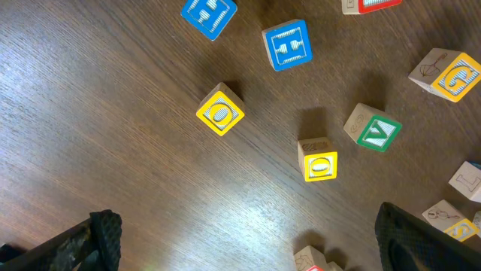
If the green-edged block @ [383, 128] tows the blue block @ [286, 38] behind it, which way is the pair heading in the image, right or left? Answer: Right
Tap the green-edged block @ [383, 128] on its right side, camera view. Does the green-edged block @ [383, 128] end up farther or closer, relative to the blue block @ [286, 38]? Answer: Closer
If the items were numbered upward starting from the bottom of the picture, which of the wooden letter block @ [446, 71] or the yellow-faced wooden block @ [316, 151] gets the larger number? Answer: The wooden letter block
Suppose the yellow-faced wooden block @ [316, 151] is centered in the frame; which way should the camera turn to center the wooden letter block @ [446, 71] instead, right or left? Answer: Right
